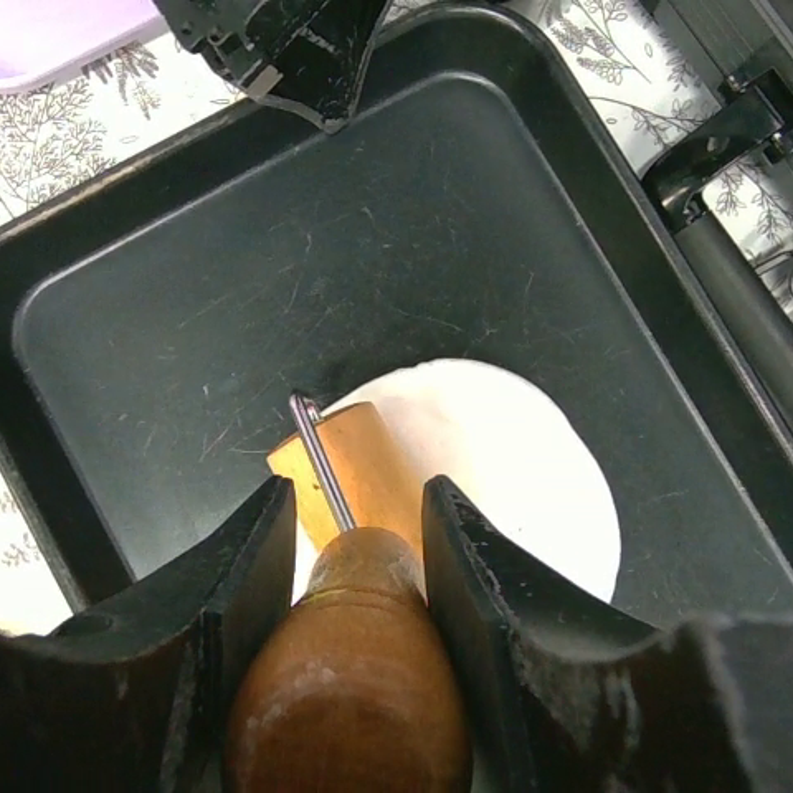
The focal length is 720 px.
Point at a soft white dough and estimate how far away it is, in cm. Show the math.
Position in the image: (483, 430)
Endpoints: (391, 373), (618, 527)
Span in pixels = sqrt((618 - 391)^2 + (527 - 373)^2) = 274 px
Physical span ≈ 9.7 cm
Depth = focal length * physical span / span in pixels = 720 * 9.7 / 274 = 25.5 cm
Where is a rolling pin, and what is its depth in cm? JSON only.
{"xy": [346, 722], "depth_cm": 7.4}
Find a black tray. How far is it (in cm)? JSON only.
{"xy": [278, 260], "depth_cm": 27.0}
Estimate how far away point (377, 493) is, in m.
0.218
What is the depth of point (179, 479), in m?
0.263
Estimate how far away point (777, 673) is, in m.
0.032
